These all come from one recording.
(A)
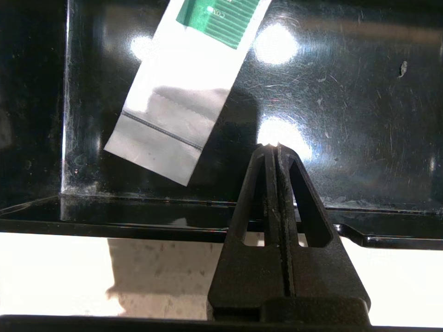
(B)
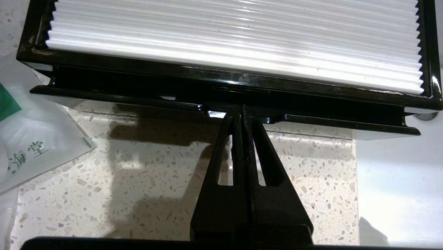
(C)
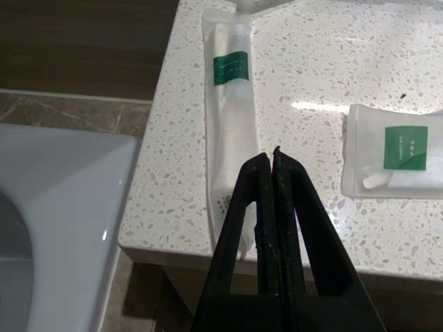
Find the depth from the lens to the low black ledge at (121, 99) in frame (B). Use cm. 11.2
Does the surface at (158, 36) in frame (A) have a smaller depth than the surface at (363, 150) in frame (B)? yes
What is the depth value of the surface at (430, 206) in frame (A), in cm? 13.7
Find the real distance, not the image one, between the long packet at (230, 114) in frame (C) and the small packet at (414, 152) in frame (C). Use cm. 12.4
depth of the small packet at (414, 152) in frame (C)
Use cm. 26.0
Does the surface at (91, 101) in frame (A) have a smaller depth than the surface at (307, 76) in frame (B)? no
